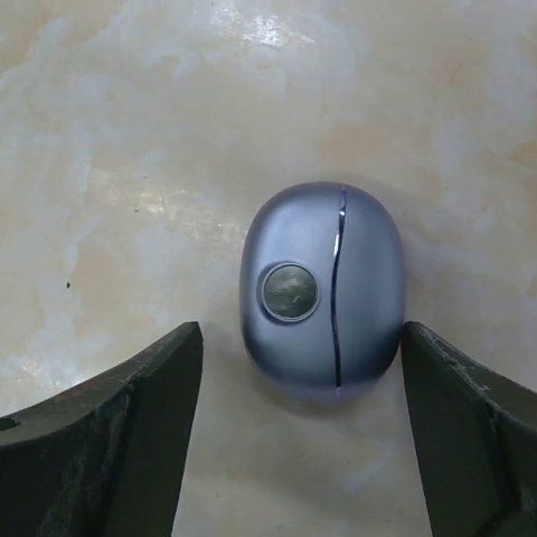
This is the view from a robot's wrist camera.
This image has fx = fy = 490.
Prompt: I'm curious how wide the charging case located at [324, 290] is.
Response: Something like 4.6 cm.

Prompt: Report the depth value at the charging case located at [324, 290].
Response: The depth is 13.0 cm.

